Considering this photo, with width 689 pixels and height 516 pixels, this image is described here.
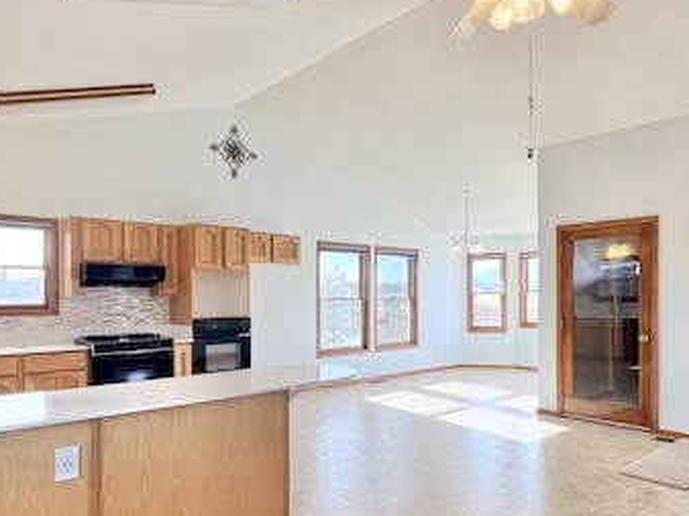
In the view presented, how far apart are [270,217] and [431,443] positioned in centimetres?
373

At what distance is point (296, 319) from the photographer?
7465mm

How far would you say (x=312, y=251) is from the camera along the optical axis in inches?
303

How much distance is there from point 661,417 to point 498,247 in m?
4.98

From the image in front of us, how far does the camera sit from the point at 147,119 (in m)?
6.29

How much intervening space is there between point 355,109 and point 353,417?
3367mm

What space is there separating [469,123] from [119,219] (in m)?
3.84

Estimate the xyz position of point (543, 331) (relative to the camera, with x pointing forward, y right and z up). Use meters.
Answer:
(5.79, 2.16, -0.81)

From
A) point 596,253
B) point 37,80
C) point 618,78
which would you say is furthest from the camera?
point 596,253

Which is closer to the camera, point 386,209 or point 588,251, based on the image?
point 588,251

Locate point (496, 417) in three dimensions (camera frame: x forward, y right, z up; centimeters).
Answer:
(574, 165, -172)

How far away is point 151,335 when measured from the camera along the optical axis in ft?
18.9

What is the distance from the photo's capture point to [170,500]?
7.84 ft

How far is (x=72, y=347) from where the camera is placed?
5.06 metres

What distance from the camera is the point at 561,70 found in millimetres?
4670

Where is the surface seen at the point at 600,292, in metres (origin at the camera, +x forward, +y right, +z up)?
(5.42, 2.60, -0.37)

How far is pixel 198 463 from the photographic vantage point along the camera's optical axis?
2.47m

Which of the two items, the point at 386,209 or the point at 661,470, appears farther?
the point at 386,209

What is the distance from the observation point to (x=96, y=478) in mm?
2207

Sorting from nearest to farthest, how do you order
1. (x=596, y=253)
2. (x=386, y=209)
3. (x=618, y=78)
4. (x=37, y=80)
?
(x=37, y=80), (x=618, y=78), (x=596, y=253), (x=386, y=209)

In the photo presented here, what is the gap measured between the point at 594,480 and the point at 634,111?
324 cm

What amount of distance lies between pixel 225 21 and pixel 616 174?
155 inches

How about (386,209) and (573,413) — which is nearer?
(573,413)
